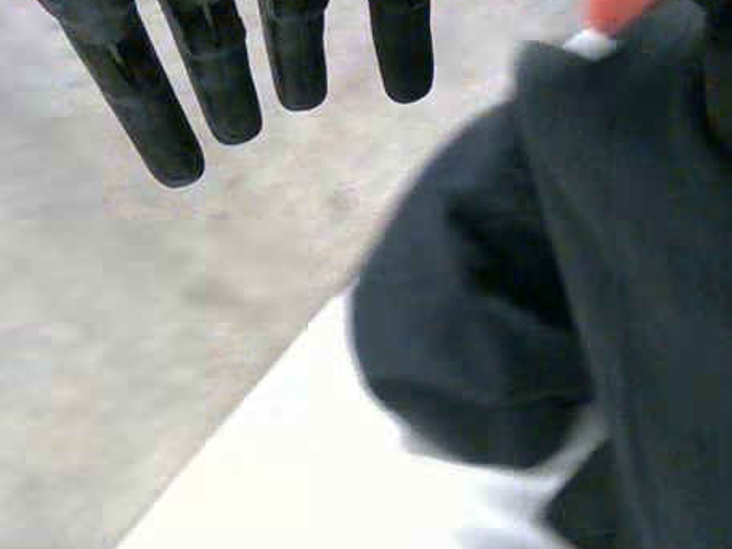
How far off is pixel column 98, row 339 from whoever took this picture?
(a) 1062 millimeters (b) 615 millimeters (c) 1835 millimeters (d) 356 millimeters
Answer: (b) 615 millimeters
How far off is pixel column 368, row 527 from whoever took this picture?
(a) 108 millimeters (b) 190 millimeters (c) 61 millimeters (d) 334 millimeters
Answer: (d) 334 millimeters
How far off is pixel column 310, row 230 from whoever took this picture?
(a) 727 millimeters (b) 1221 millimeters
Answer: (a) 727 millimeters
How far off is pixel column 230, row 363 from whoever took this picture?
(a) 324 millimeters (b) 1391 millimeters (c) 671 millimeters (d) 156 millimeters
Answer: (c) 671 millimeters
How far off is pixel column 65, row 466 from whoever took this picture?
(a) 592 millimeters (b) 376 millimeters
Answer: (a) 592 millimeters
